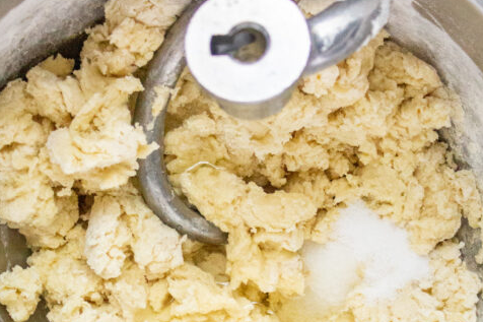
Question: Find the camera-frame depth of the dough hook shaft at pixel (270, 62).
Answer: Approx. 35.5cm

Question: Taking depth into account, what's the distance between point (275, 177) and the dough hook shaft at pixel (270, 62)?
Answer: Approx. 8.9cm

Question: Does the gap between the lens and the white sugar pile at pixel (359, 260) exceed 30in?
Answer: No

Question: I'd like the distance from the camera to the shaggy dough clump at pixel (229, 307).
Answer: Approx. 43.6cm

